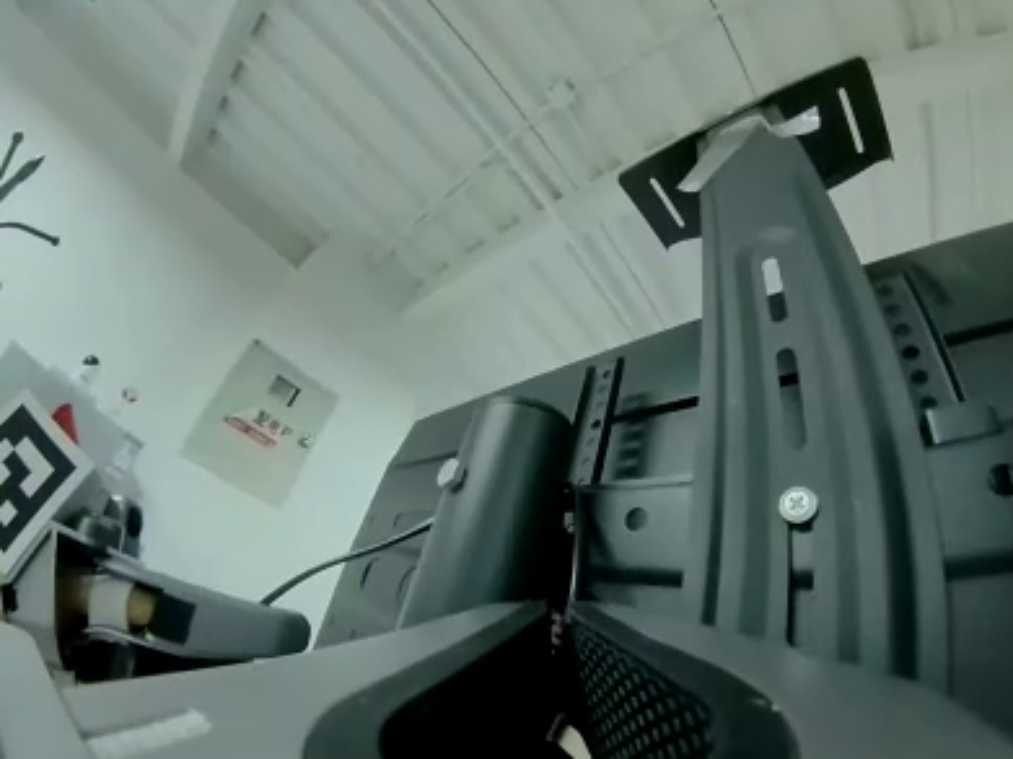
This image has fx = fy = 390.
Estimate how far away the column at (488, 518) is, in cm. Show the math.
Actual size ≈ 4.8 cm
Endpoints: (438, 504), (555, 538)
Apparent size = √((555 − 438)² + (538 − 504)²) = 122 px
Depth = focal length × actual size ÷ apparent size = 390 × 4.8 ÷ 122 = 15.3 cm
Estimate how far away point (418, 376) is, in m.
2.147
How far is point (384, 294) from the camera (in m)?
2.045
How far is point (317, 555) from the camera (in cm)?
151.4
